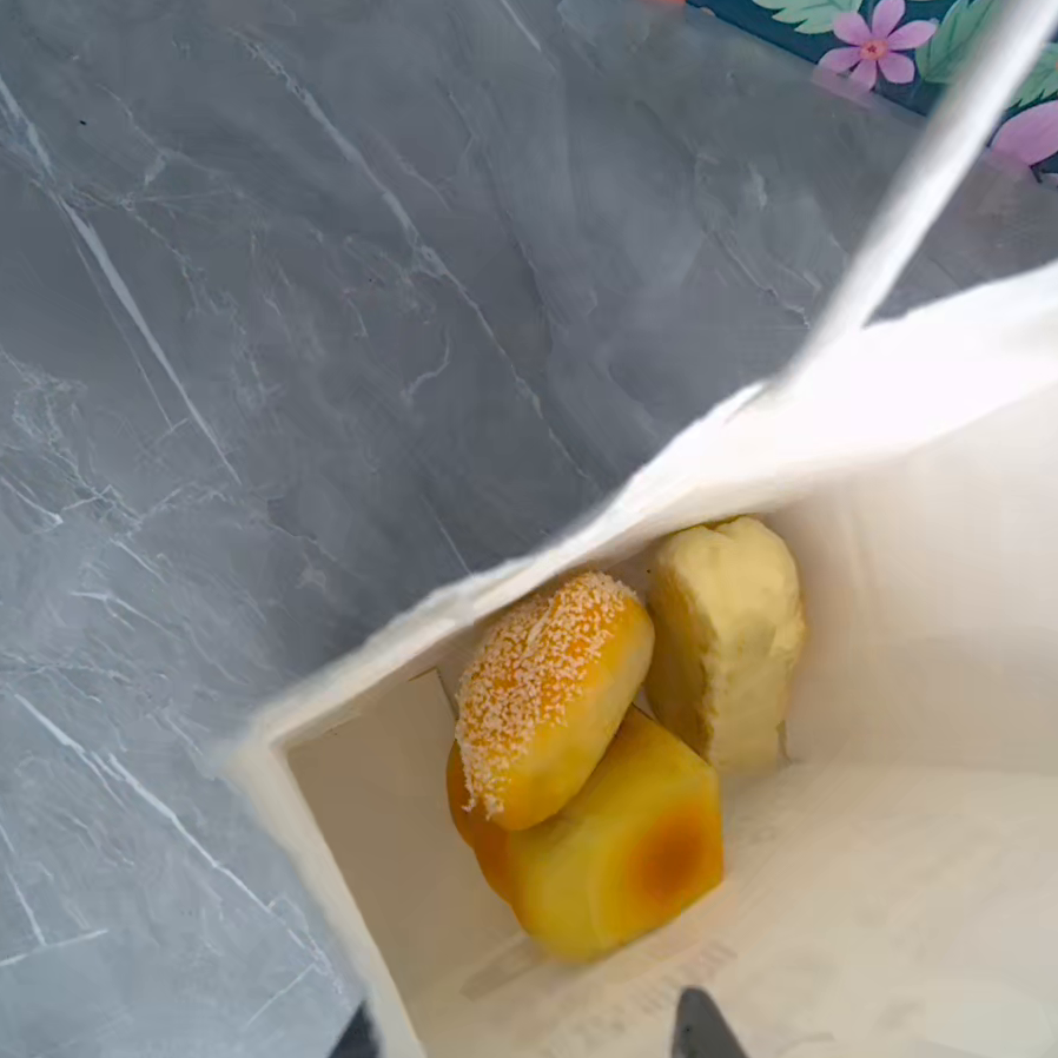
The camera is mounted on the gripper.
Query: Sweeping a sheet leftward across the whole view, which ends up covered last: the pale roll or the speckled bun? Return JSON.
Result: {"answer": "the speckled bun"}
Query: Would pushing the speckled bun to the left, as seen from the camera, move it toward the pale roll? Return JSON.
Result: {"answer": "no"}
